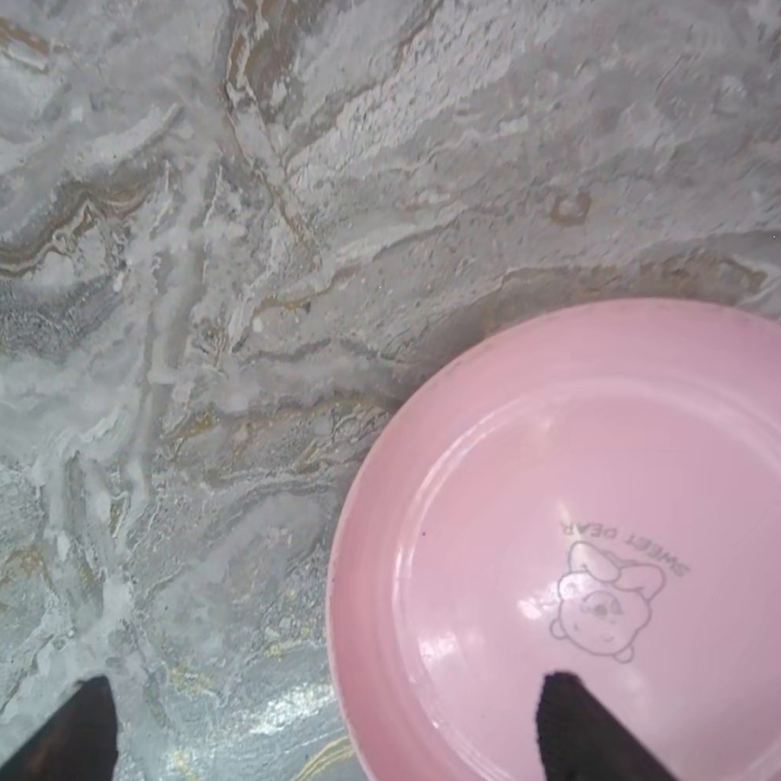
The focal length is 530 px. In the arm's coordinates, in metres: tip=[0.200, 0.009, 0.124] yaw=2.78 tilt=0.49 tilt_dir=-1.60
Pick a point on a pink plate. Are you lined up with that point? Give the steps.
Pink plate: pixel (650, 503)
Going straight down, the gripper lands at: (363, 557)
Offset right in the image ≈ 0.100 m
Offset up in the image ≈ 0.018 m
Image right, in the arm's axes = (cos(yaw), sin(yaw)) = (cos(2.78), sin(2.78)) = (-0.935, 0.354)
Image up, in the arm's axes = (-sin(yaw), cos(yaw)) = (-0.354, -0.935)
Move = offset right × image right + offset up × image up = 0.100 × (-0.935, 0.354) + 0.018 × (-0.354, -0.935) = (-0.100, 0.019) m
New position = tip + move = (0.200, 0.009) + (-0.100, 0.019) = (0.100, 0.028) m
Distance to move = √((-0.100)² + 0.019²) = 0.102 m
Lined up (within 0.02 m)? 0.102 ≥ 0.02, so no
